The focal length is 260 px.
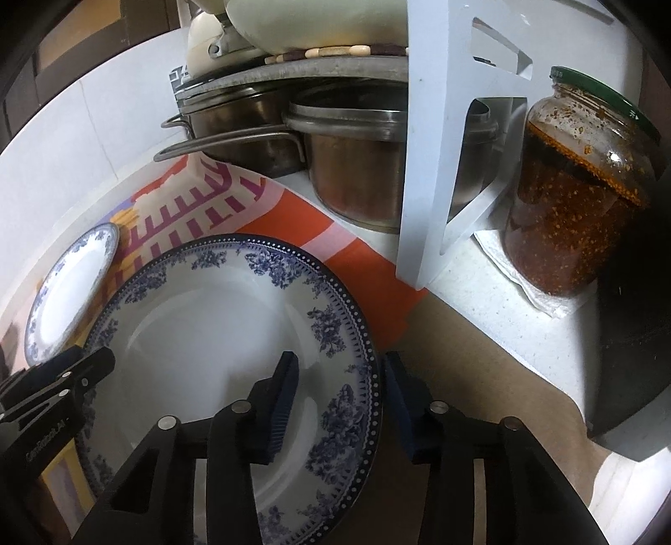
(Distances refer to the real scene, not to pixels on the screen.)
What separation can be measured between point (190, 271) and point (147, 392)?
91 mm

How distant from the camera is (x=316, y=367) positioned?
0.393 feet

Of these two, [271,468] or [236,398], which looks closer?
[271,468]

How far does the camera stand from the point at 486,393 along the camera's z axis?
109 mm

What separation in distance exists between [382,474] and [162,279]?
0.190 m

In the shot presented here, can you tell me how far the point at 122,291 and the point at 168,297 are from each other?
0.052 m

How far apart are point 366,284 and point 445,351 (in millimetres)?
62

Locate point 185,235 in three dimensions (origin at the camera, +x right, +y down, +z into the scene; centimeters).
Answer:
(-14.5, -5.0, 21.0)

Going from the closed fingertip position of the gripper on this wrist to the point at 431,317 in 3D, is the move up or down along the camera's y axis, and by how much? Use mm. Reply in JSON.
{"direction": "up", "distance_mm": 20}

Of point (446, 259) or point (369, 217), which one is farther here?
point (369, 217)

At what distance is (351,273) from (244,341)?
0.077 metres

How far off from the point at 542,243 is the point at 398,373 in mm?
119

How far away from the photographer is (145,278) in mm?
161

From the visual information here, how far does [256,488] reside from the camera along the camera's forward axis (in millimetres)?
88

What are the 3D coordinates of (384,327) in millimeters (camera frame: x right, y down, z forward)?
(24, 21, 139)

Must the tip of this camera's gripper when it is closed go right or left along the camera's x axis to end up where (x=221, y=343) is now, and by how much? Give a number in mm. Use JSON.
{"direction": "left", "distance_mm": 70}

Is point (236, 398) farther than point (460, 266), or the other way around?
point (460, 266)

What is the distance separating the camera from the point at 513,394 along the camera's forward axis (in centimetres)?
10.6

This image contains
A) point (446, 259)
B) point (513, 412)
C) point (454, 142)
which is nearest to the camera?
point (454, 142)

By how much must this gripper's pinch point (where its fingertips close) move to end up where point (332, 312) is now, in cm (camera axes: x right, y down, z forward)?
(-0.5, -2.4, 0.4)

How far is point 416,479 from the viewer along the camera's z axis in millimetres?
89

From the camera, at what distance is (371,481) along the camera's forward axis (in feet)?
0.296

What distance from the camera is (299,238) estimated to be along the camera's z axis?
189 millimetres

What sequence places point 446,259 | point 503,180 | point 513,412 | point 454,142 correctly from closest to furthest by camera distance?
point 454,142 < point 513,412 < point 446,259 < point 503,180

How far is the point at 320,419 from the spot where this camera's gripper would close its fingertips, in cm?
3.5

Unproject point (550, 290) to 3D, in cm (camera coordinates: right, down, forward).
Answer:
(14.0, 0.2, 13.0)

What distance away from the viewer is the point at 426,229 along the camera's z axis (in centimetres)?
10.0
